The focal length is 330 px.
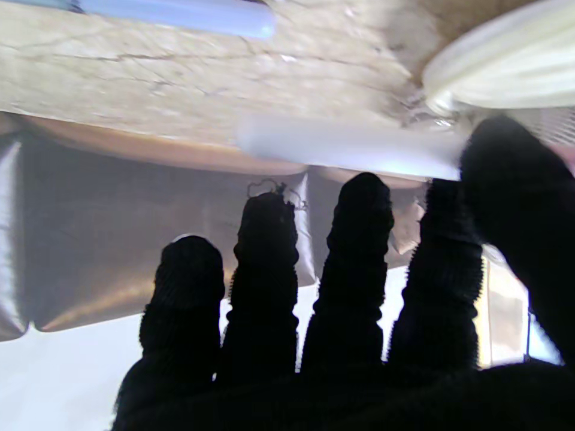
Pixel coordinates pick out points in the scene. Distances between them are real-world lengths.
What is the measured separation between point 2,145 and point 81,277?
155 millimetres

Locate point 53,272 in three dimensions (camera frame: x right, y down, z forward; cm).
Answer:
(-24.6, 6.0, 35.8)

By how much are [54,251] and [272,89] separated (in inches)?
11.58

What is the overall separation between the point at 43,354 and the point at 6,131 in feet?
0.753

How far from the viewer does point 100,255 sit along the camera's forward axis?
1.275ft

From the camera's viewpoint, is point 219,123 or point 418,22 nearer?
point 418,22

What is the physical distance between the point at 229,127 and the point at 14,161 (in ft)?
0.724

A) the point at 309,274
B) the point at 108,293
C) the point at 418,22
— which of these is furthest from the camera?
the point at 309,274

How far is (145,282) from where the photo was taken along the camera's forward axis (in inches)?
16.36

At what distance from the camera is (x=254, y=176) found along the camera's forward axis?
1.796ft

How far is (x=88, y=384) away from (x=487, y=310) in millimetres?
1093

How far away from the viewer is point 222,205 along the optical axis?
49.9 cm

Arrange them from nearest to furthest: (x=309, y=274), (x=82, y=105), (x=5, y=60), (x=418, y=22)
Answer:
(x=418, y=22) < (x=5, y=60) < (x=82, y=105) < (x=309, y=274)

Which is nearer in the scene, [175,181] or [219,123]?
[219,123]

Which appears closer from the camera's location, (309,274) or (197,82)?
(197,82)

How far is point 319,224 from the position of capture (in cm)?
62.8

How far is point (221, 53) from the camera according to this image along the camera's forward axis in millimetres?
196

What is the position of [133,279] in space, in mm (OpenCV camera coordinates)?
(-185, 78, 407)

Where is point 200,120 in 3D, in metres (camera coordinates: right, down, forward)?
(-0.085, -0.096, 0.332)

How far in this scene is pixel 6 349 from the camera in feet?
1.074

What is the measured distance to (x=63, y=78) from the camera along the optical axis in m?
0.246

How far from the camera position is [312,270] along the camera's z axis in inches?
23.38

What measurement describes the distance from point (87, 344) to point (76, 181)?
18.1 cm
